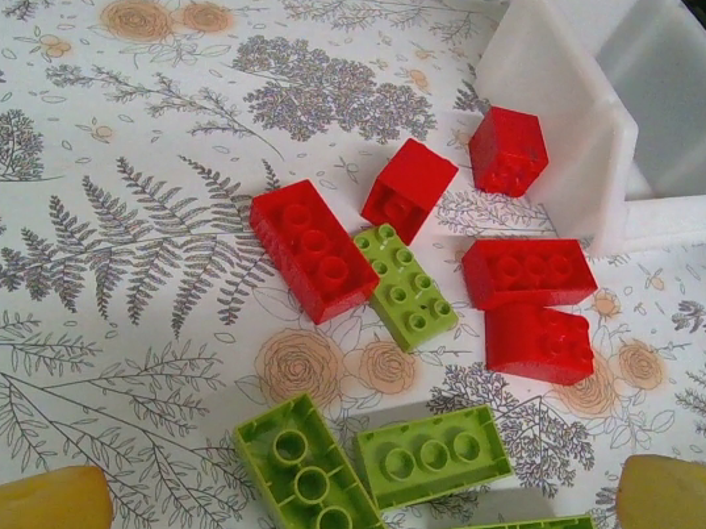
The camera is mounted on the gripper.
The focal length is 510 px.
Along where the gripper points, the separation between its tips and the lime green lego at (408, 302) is 15.3 cm.
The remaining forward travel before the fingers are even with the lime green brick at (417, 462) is 9.2 cm.
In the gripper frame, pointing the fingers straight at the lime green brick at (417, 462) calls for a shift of 2.5 cm to the right and 8.2 cm down.
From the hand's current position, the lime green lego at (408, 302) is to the right.
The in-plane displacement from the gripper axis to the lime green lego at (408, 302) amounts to 2.4 cm to the right and 3.8 cm down.
